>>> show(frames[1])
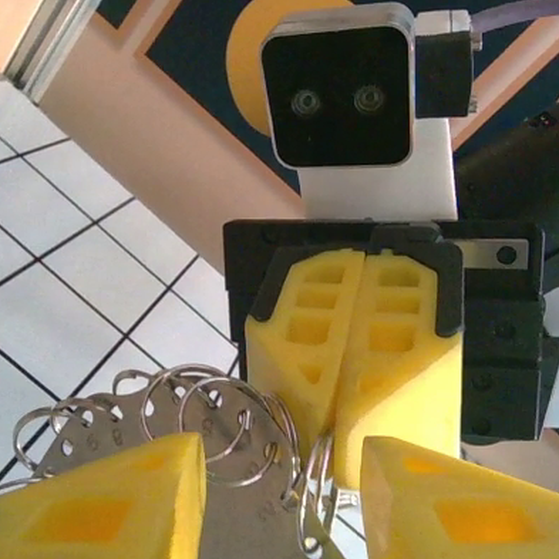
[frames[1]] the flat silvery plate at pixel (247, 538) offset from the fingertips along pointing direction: 0.6 centimeters
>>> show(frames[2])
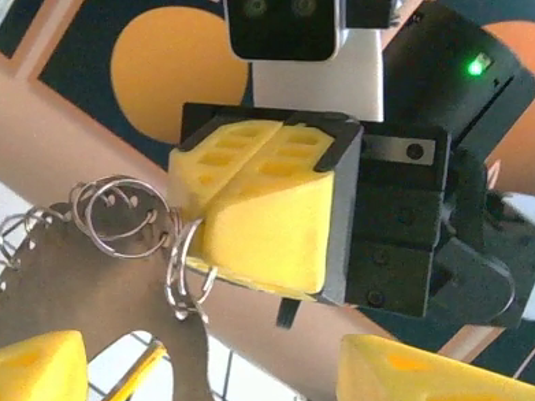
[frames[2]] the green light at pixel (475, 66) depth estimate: 24.6 centimeters
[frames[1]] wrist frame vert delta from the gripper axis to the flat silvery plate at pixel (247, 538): 2.7 centimeters down
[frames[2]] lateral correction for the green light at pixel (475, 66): 12.1 centimeters to the right
